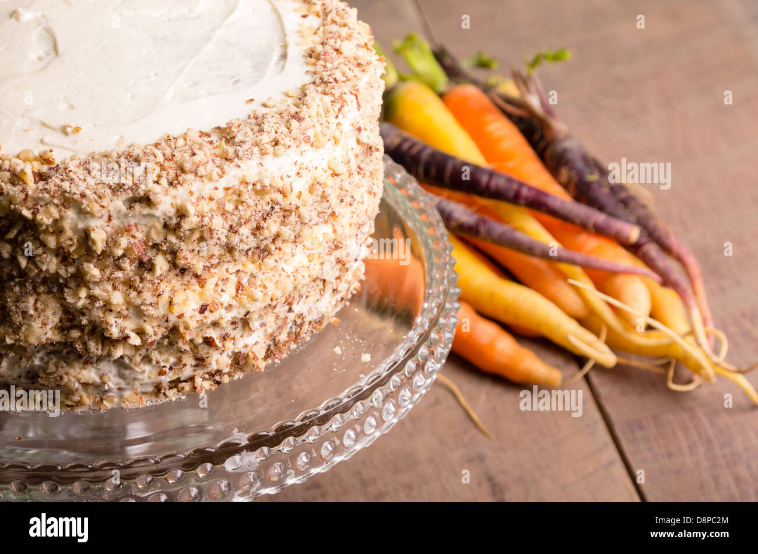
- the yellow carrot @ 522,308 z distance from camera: 50.0 centimetres
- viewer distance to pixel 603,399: 49.1 centimetres
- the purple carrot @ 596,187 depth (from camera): 53.4 centimetres
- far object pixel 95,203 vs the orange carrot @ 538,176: the orange carrot @ 538,176
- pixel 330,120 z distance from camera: 39.3 centimetres
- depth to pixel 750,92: 61.8 centimetres
